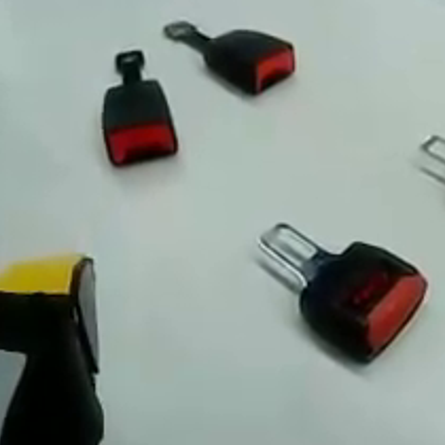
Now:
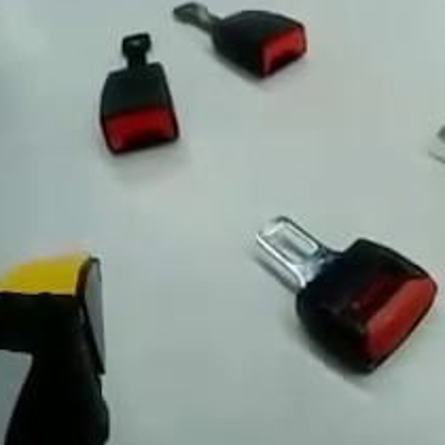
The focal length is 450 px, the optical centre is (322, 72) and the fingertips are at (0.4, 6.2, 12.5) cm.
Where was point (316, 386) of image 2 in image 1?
[317, 377]
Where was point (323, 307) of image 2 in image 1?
[325, 303]
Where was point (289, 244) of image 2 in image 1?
[289, 248]
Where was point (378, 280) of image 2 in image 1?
[375, 278]
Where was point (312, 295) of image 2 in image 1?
[314, 293]
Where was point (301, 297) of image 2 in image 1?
[304, 296]
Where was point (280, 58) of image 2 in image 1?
[271, 76]
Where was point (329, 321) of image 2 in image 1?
[331, 315]
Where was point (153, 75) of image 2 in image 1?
[151, 91]
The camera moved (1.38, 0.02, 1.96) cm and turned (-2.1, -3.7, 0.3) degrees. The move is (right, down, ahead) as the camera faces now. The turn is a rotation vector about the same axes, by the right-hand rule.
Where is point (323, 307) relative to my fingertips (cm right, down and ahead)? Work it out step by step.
In image 1: (325, 303)
Lens distortion: large, but it has little effect on this depth
Without the rotation = (325, 303) rotated by (2.1, 3.7, -0.3) degrees = (355, 283)
Shift in x = 355 - 323 = 32 px
Pixels from centre = 355 - 322 = 33 px
Depth = (focal length * move right - pixels from centre * move ahead) / shift = (450 * 1.38 - 33 * 1.96) / 32 = (621 - 64.68) / 32 = 556.32 / 32 = 17.4 cm
Right of the camera: about 0.0 cm
Down from the camera: about 10.1 cm
From the fingertips = (right, down, depth) - fingertips = (0.0, 10.1, 17.4) - (0.4, 6.2, 12.5) = (-0.4, 3.9, 4.9) cm
Would closing now pinch that exact spot? no
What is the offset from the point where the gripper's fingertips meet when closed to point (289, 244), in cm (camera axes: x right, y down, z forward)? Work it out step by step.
In image 1: (289, 248)
Lens distortion: large, but it has little effect on this depth
Without the rotation = (289, 248) rotated by (2.1, 3.7, -0.3) degrees = (319, 229)
Shift in x = 319 - 289 = 30 px
Pixels from centre = 319 - 322 = -3 px
Depth = (focal length * move right - pixels from centre * move ahead) / shift = (450 * 1.38 - (-3) * 1.96) / 30 = (621 - (-5.88)) / 30 = 626.88 / 30 = 20.9 cm
Right of the camera: about -1.6 cm
Down from the camera: about 8.5 cm
From the fingertips = (right, down, depth) - fingertips = (-1.6, 8.5, 20.9) - (0.4, 6.2, 12.5) = (-2.0, 2.3, 8.4) cm
Would closing now pinch that exact spot? no
